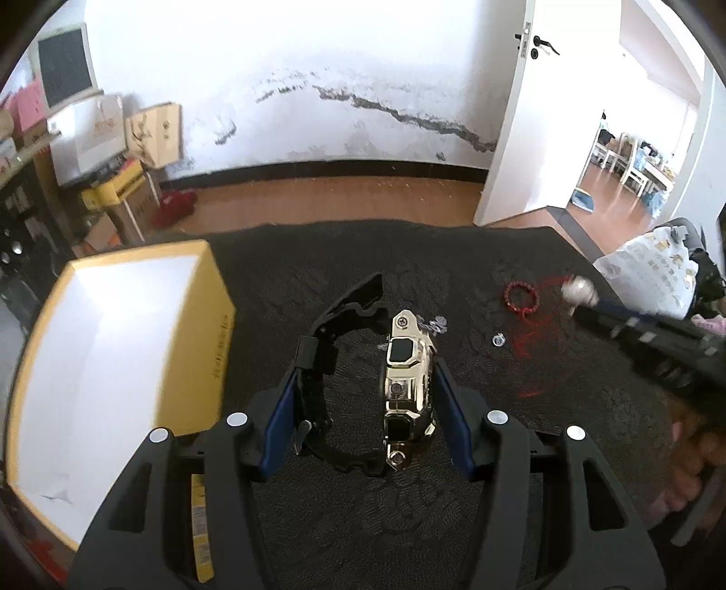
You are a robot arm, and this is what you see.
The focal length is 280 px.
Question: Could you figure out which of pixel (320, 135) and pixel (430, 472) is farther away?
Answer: Pixel (320, 135)

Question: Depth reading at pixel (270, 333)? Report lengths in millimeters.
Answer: 302 millimeters

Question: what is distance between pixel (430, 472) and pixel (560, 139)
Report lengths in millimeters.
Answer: 1673 millimeters

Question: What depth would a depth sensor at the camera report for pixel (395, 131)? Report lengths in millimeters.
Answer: 1350 millimeters

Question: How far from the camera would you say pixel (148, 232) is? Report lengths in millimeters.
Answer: 1095 millimeters

